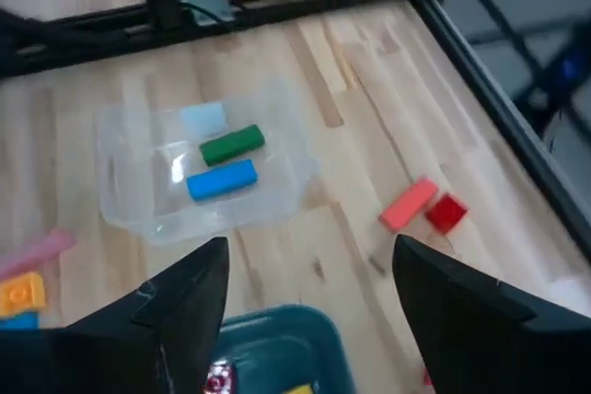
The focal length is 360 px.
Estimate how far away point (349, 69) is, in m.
0.495
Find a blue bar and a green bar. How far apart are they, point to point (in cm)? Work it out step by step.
Blue bar: pixel (221, 178), depth ≈ 39.6 cm
Green bar: pixel (232, 143), depth ≈ 41.5 cm
Offset across the image ≈ 4.3 cm
Depth offset = 41.5 - 39.6 = 1.9 cm
Straight-line distance = √(offset across the image² + depth offset²) = √(4.3² + 1.9²) = 4.7 cm
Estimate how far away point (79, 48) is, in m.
0.476
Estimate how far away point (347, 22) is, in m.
0.536
